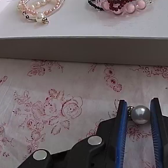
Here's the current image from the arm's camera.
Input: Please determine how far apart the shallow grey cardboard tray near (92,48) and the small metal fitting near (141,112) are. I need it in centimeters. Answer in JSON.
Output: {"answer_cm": 6.2}
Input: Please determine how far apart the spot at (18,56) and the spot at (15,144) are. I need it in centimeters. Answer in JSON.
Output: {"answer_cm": 9.2}
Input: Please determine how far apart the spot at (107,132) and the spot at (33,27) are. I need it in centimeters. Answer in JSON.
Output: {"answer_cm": 18.3}
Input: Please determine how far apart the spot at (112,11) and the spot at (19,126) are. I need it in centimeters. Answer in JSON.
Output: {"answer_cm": 15.1}
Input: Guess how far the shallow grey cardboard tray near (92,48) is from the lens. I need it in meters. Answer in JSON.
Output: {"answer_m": 0.141}
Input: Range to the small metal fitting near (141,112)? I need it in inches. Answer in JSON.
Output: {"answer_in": 4.5}
